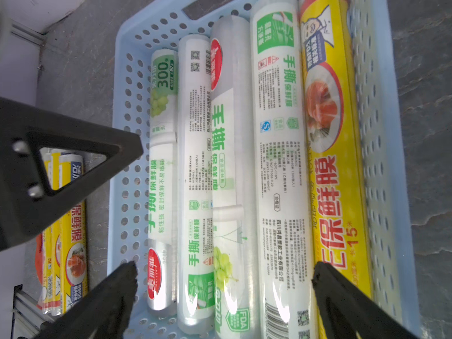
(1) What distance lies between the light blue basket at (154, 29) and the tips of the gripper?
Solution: 25.5 centimetres.
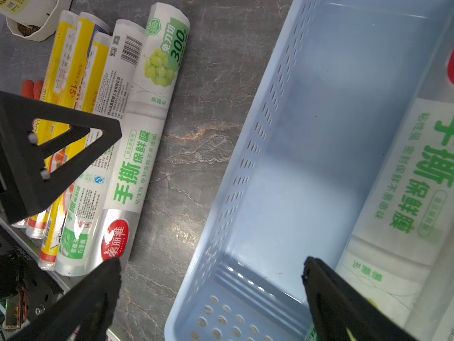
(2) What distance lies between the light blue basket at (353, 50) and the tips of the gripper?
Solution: 22.9 centimetres.
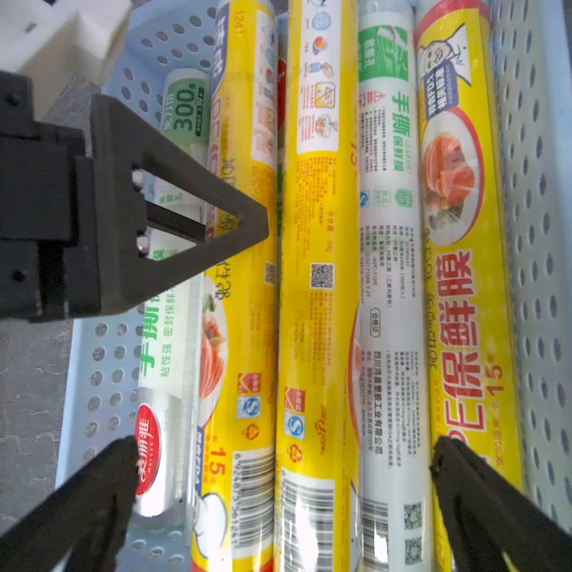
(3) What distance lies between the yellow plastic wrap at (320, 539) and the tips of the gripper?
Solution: 5.9 centimetres.
